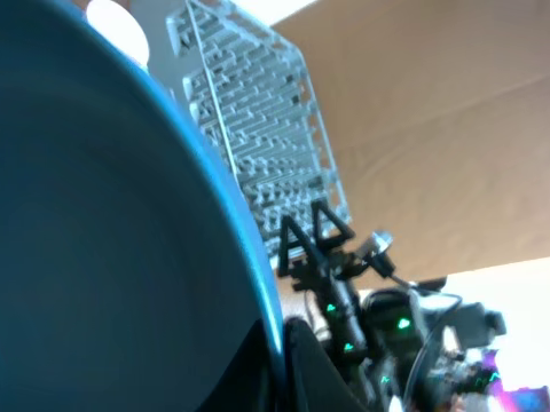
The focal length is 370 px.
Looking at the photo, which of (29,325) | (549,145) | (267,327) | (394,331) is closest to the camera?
(267,327)

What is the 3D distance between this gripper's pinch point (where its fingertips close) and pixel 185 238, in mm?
40

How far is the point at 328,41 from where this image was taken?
104.0 centimetres

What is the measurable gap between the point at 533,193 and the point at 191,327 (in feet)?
3.25

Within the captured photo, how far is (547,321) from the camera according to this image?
1080mm

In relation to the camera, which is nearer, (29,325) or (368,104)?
(29,325)

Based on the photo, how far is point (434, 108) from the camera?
0.94m

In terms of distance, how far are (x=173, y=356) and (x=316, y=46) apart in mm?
1070

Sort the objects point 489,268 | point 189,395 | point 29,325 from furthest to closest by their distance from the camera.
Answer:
point 489,268 → point 29,325 → point 189,395

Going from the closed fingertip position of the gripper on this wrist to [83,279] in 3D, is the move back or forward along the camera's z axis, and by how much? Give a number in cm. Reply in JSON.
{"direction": "forward", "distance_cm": 3.6}

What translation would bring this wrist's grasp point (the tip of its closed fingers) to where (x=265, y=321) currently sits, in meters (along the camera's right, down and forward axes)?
(-0.001, -0.011, -0.020)

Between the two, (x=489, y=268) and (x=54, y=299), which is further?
(x=489, y=268)

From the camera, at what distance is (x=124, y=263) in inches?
4.96

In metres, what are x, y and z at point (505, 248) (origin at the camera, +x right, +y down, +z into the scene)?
(0.567, 0.106, 0.904)

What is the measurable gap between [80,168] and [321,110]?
3.281 feet

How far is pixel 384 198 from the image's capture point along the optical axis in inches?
40.01

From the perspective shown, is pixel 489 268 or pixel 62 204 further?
pixel 489 268

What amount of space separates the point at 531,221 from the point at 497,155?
0.578 ft

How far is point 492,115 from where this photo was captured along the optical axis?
891 mm

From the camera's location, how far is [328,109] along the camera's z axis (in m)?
1.06

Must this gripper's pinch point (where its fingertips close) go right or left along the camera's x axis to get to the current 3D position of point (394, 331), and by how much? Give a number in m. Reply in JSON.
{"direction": "right", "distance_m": 0.153}

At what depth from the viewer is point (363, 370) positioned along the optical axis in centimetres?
47.5

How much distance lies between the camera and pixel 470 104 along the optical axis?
908 millimetres

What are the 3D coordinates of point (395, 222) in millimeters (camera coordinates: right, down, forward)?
(328, 45, 1008)

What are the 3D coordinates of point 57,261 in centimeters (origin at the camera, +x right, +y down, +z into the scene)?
(-7.8, 2.0, 13.3)

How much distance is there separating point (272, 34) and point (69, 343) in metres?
0.84

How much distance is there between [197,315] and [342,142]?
3.223ft
